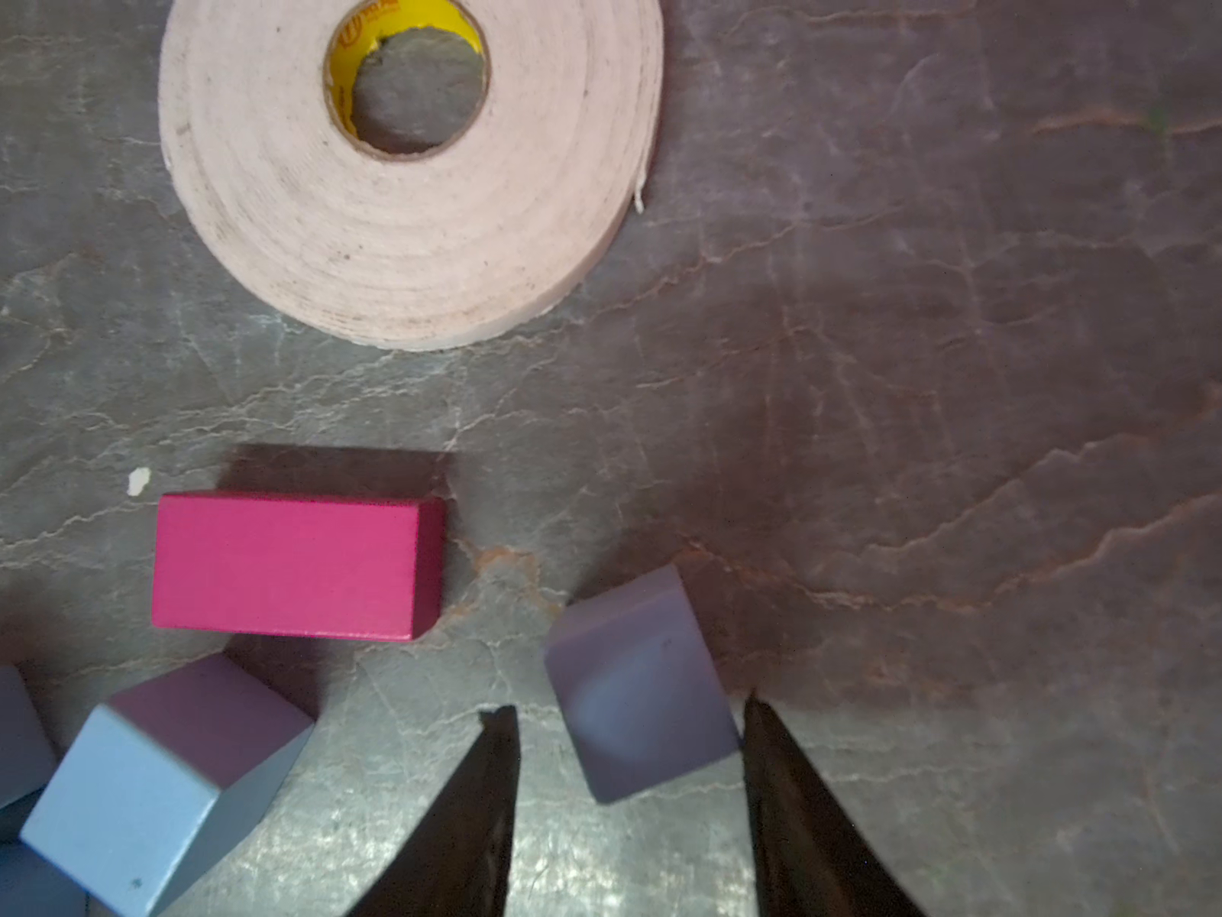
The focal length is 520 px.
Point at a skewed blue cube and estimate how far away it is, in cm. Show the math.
Position in the image: (640, 685)
Edge pixels: (562, 715), (710, 656)
Apparent span = sqrt((710 - 562)^2 + (715 - 656)^2) = 159 px
Real span ≈ 3.0 cm
Depth = focal length * real span / apparent span = 520 * 3.0 / 159 = 9.8 cm
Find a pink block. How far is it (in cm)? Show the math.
Position in the image: (289, 563)
Edge pixels: (155, 563), (443, 569)
Apparent span = sqrt((443 - 155)^2 + (569 - 563)^2) = 288 px
Real span ≈ 6.3 cm
Depth = focal length * real span / apparent span = 520 * 6.3 / 288 = 11.4 cm
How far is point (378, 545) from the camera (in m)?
0.114
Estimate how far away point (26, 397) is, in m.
0.134
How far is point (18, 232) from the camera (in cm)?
13.6
